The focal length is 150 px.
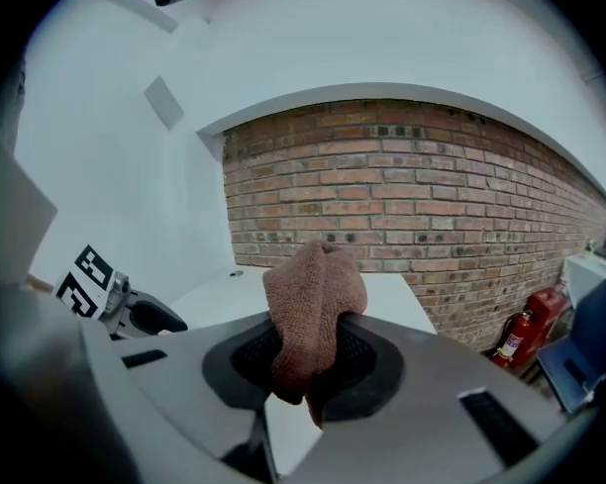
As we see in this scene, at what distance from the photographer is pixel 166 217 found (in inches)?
17.89

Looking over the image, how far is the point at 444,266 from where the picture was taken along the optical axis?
0.501m

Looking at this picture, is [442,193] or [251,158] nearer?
[442,193]

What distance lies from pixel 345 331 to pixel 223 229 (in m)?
0.785

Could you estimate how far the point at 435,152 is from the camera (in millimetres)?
415

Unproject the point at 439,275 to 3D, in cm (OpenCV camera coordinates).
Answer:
(59.3, 15.1, 51.5)

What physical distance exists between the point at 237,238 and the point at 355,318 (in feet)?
2.494

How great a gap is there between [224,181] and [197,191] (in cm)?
16.3

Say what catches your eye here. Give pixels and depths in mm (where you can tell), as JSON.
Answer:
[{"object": "cloth", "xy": [313, 306], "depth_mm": 83}, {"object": "red fire extinguisher", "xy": [521, 337]}, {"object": "brick wall", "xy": [433, 186], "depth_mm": 451}]

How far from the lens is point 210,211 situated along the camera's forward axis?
645mm

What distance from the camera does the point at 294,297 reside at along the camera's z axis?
84mm

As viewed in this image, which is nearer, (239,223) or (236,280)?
(236,280)

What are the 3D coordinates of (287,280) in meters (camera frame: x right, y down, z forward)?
(-0.010, 0.024, 0.092)

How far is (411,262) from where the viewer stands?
0.541 m

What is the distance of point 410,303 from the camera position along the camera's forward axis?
0.383 m

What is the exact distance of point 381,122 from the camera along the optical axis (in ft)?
1.458

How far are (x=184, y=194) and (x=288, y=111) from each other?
1.854 feet

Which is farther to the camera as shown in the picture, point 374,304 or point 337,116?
point 337,116
